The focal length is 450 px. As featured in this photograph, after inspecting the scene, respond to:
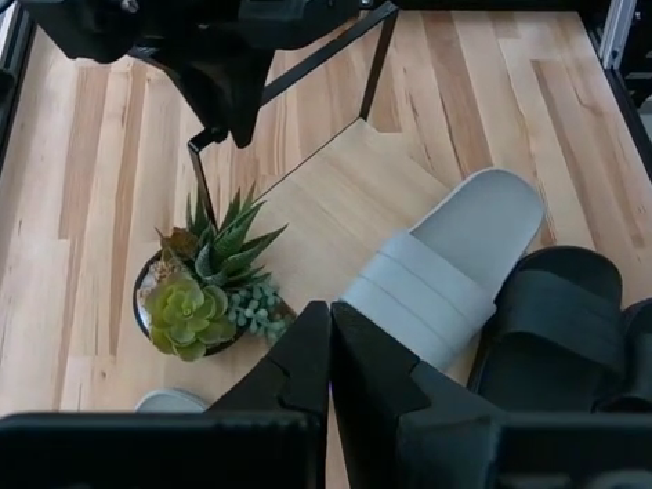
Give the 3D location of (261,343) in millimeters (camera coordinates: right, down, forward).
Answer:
(-60, 92, 411)

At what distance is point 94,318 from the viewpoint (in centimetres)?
40.3

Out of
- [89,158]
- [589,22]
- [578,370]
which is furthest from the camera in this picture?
[589,22]

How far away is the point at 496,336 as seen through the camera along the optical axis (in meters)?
0.362

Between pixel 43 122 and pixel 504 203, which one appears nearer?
pixel 504 203

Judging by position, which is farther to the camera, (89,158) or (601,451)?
(89,158)

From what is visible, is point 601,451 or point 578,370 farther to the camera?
point 578,370

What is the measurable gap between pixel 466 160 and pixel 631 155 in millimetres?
205

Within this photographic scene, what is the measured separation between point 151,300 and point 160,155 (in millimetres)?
198

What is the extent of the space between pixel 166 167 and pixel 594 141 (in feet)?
1.641

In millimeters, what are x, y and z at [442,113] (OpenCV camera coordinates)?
(138, -156, 545)

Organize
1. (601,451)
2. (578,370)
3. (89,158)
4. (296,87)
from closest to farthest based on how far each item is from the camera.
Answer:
1. (601,451)
2. (578,370)
3. (89,158)
4. (296,87)

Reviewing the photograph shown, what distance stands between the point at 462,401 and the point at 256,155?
457 mm

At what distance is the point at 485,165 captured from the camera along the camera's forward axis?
520 mm

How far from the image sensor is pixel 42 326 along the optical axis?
0.393m

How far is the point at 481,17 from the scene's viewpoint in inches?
24.49

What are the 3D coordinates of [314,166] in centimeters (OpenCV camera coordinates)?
(-1.2, -7.7, 44.4)

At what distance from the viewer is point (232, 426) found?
1.33 inches

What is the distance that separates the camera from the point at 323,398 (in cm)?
6.2

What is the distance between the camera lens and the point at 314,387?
6.4 centimetres

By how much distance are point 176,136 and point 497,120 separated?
0.379m

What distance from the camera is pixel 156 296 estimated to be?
0.346 m

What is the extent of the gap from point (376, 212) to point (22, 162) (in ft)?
1.241
